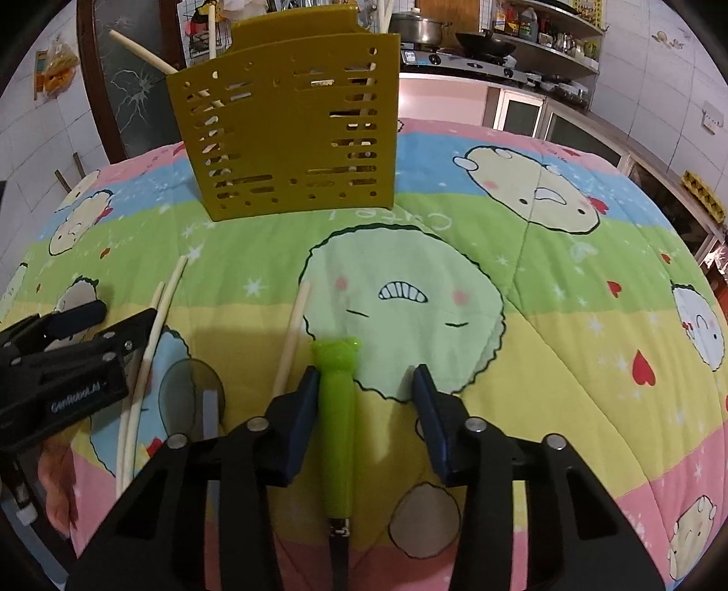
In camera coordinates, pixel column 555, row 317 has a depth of 13.7 cm.
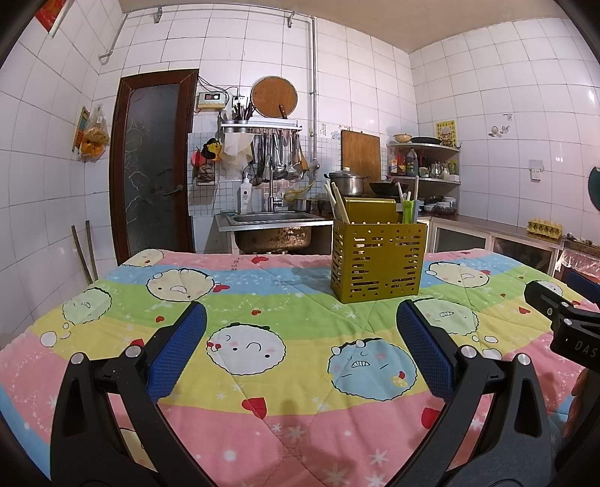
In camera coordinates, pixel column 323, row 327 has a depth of 29.1 cm.
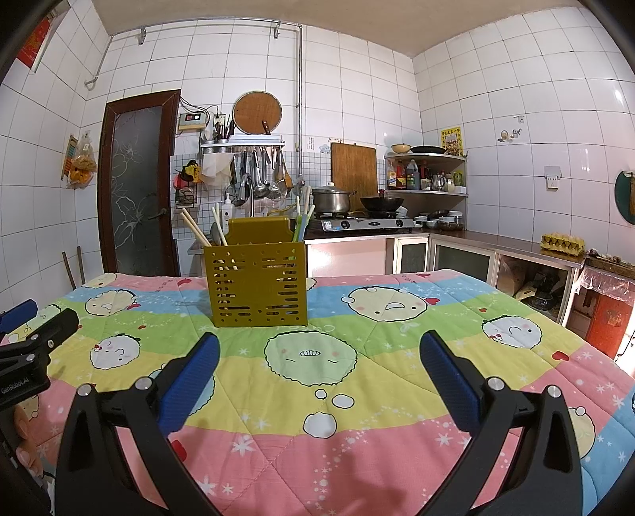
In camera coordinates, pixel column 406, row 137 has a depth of 209.1 cm.
